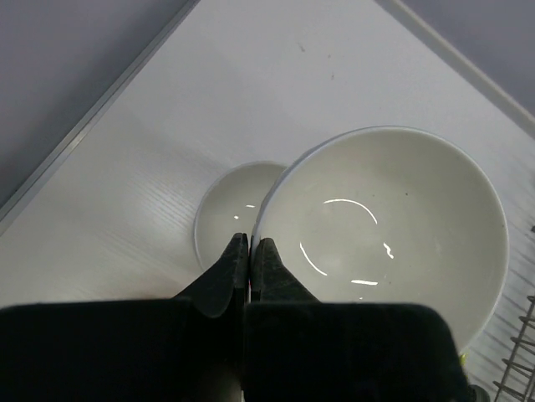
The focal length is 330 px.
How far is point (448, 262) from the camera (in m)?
0.167
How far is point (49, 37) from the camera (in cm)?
25.9
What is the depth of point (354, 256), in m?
0.180
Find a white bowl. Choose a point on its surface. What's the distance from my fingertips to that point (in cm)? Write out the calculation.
Where the fingertips would meet: at (256, 241), depth ≈ 14.9 cm
White bowl: at (385, 213), depth ≈ 17.6 cm
Ahead = object depth − fingertip depth = 17.6 − 14.9 = 2.7 cm
Right of the fingertips ≈ 6.8 cm
Down from the fingertips ≈ -1.2 cm
Total distance = √(ahead² + right² + down²) = √(2.7² + 6.8² + (-1.2)²) = 7.4 cm
